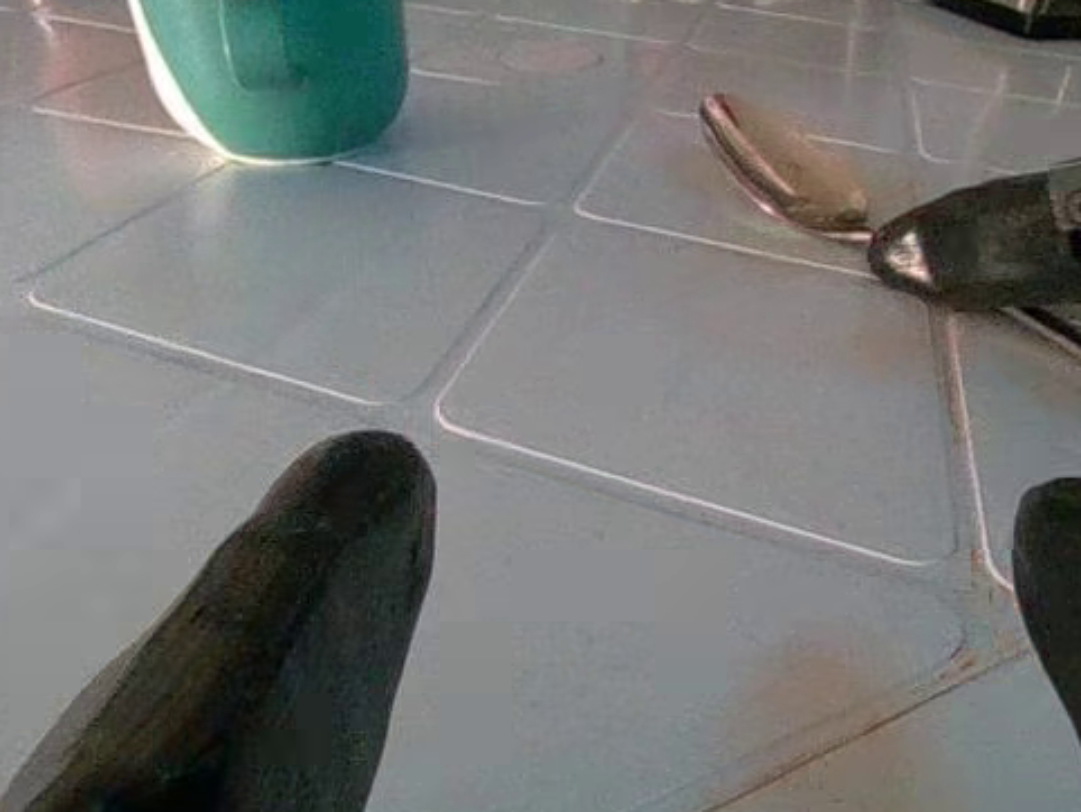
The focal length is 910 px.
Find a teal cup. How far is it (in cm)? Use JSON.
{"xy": [263, 3], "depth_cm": 23.0}
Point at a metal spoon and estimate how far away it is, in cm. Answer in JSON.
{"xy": [797, 182], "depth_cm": 25.8}
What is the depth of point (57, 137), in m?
0.281
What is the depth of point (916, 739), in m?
0.124
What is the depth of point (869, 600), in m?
0.144
